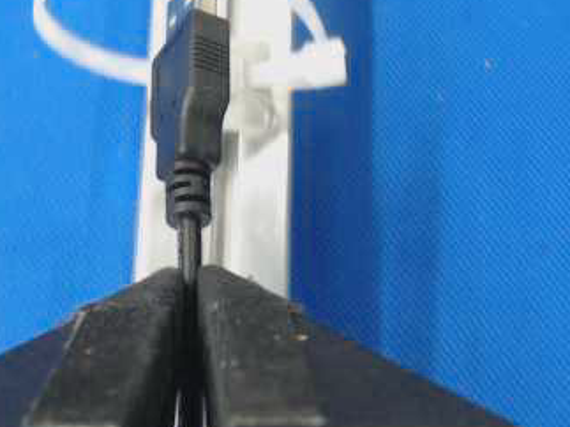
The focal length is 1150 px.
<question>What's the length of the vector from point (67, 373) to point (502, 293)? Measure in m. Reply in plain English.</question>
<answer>The distance from point (67, 373) to point (502, 293) is 0.152 metres.</answer>
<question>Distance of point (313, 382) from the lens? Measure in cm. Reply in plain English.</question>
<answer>Point (313, 382) appears at a camera distance of 11.0 centimetres.</answer>
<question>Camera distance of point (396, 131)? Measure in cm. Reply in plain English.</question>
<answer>Measured from the camera, point (396, 131) is 25.8 centimetres away.</answer>
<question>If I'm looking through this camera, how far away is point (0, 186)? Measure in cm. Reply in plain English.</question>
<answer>The camera is separated from point (0, 186) by 24.2 centimetres.</answer>
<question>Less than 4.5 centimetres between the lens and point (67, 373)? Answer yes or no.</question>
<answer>no</answer>
